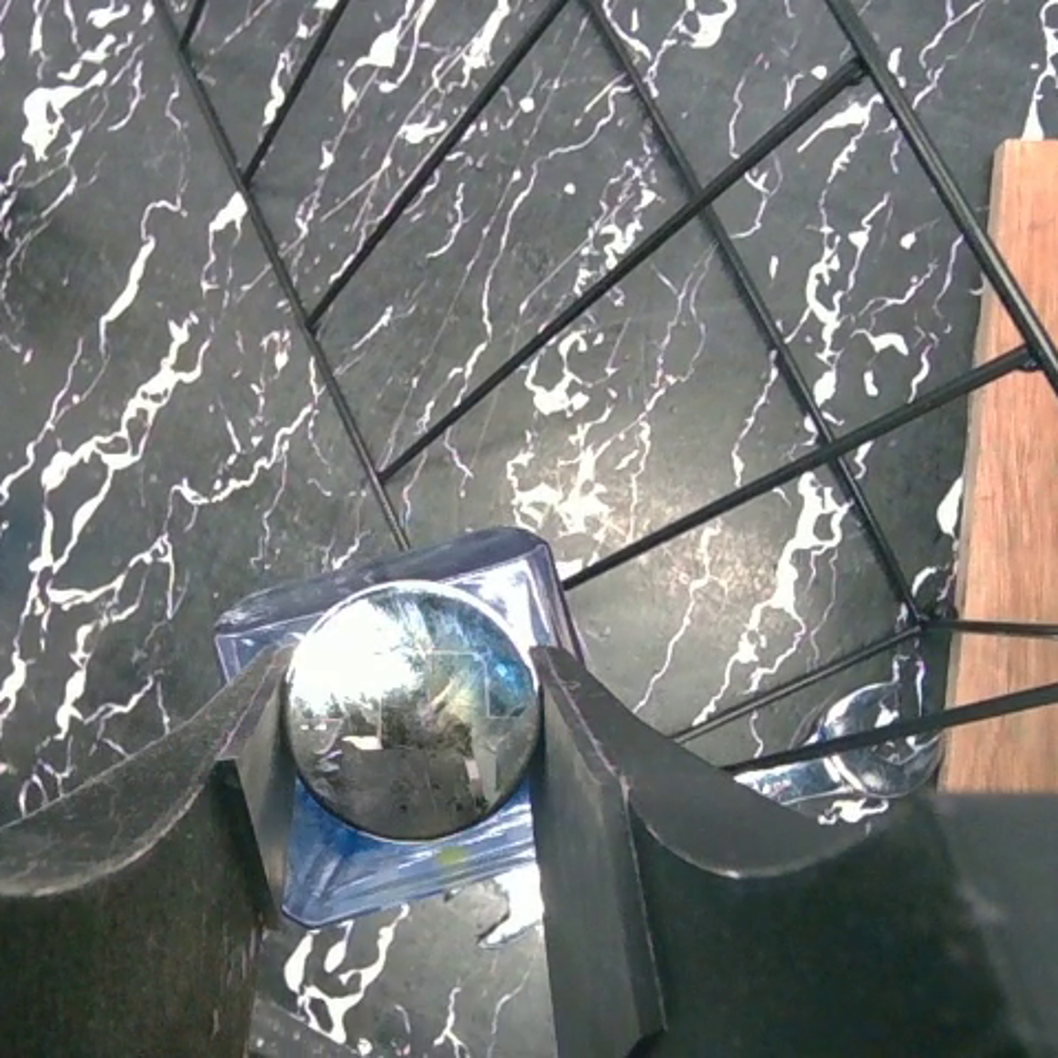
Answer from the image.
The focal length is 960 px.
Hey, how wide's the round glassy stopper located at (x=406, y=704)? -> 0.031 metres
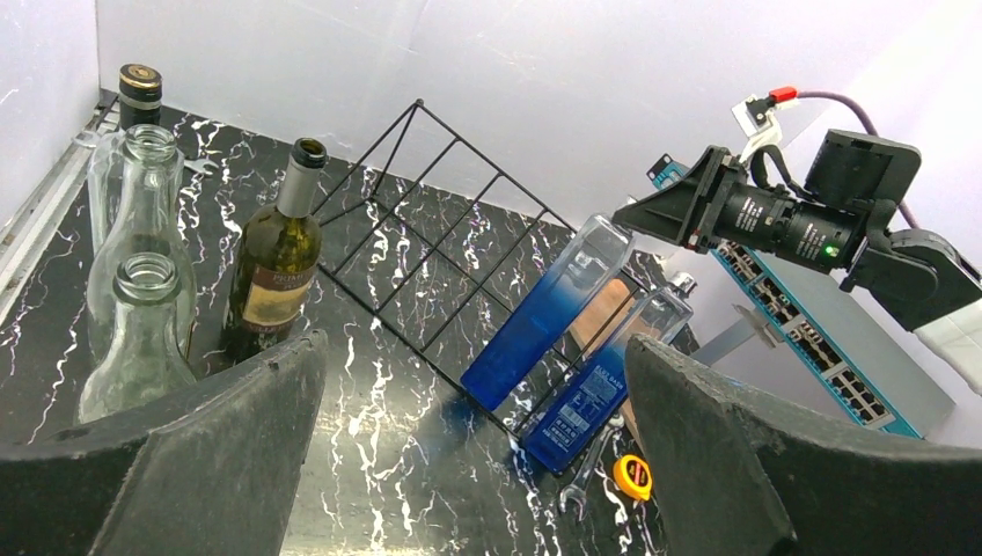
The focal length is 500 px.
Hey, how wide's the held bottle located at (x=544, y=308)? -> 0.058 metres
